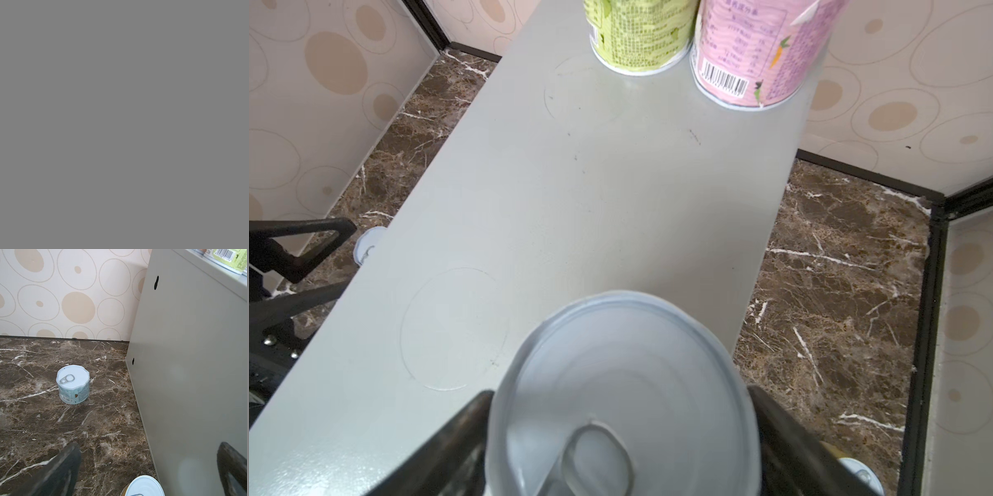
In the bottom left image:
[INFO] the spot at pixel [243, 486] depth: 5.9 cm
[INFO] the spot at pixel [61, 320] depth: 53.8 cm
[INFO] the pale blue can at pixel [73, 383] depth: 36.1 cm
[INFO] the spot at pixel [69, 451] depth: 9.2 cm
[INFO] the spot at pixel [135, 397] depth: 42.9 cm
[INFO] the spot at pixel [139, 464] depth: 31.9 cm
